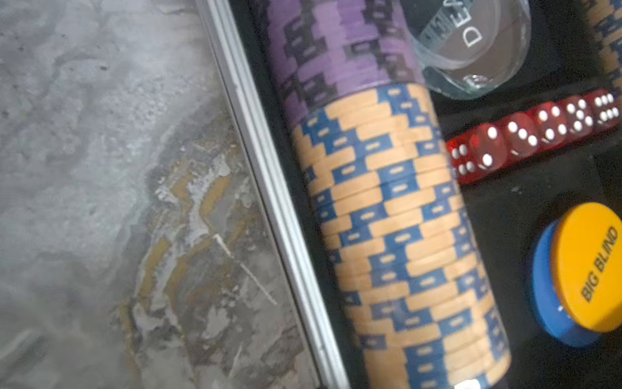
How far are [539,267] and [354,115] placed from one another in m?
0.10

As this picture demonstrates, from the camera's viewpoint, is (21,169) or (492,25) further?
(492,25)

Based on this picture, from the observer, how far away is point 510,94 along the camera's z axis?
0.13 m

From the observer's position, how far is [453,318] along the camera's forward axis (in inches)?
2.76

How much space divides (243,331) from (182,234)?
32 mm

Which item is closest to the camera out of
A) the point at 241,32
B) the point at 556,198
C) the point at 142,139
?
the point at 241,32

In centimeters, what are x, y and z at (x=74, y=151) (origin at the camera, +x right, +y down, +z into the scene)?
(-6.2, -1.1, 10.3)

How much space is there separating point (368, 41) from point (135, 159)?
0.237ft

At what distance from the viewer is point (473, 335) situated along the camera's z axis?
70mm

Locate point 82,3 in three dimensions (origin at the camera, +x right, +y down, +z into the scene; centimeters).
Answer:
(-6.4, -5.1, 11.0)

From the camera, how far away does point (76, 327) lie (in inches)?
3.80

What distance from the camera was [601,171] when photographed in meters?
0.14

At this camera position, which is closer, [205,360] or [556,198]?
[205,360]

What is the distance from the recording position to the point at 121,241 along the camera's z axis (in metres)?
0.10

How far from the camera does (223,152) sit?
111 millimetres

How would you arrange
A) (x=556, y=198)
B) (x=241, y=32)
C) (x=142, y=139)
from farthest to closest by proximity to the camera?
(x=556, y=198) → (x=142, y=139) → (x=241, y=32)

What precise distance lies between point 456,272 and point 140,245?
8.5 cm

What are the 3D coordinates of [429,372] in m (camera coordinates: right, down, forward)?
(0.026, 0.037, 0.070)

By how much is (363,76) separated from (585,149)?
11.4 centimetres

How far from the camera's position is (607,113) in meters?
0.12

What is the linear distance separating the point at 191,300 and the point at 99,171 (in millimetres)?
42

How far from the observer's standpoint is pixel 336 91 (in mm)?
77

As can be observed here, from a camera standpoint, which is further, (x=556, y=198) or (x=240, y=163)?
(x=556, y=198)
